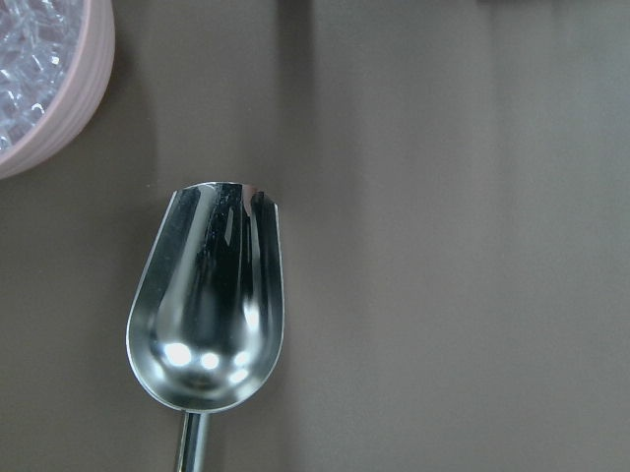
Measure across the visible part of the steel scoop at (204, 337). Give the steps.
True size: about 16.1 cm
Opposite edges: (204, 183), (204, 435)
Size in the image = 435 - 183 = 252 px
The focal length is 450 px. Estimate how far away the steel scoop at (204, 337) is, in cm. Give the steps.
Distance = focal length * true size / size in the image = 450 * 16.1 / 252 = 28.8 cm
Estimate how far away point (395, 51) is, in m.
0.314
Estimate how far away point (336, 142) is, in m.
0.316
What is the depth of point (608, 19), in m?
0.310
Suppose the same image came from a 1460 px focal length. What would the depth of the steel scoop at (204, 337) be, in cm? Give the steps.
Distance = focal length * true size / size in the image = 1460 * 16.1 / 252 = 93.3 cm
